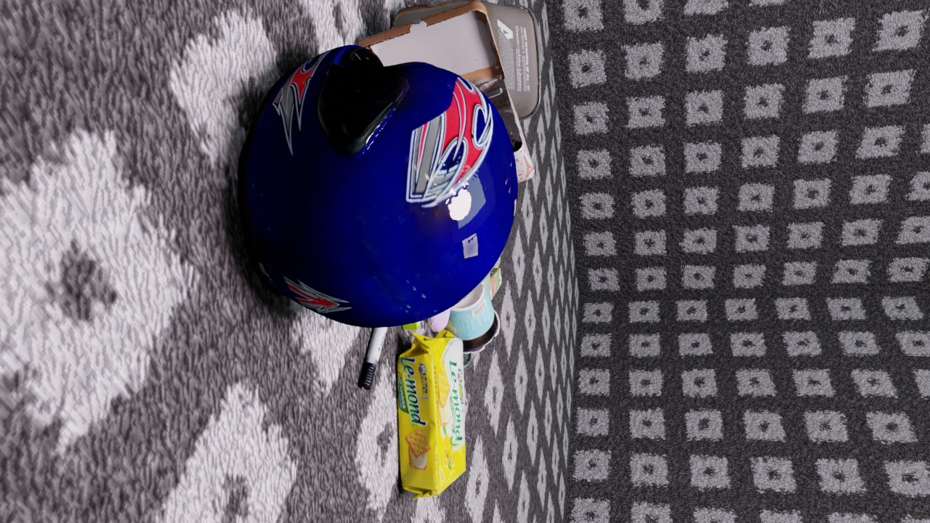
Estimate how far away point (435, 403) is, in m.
0.984
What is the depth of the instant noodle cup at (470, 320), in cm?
111.6
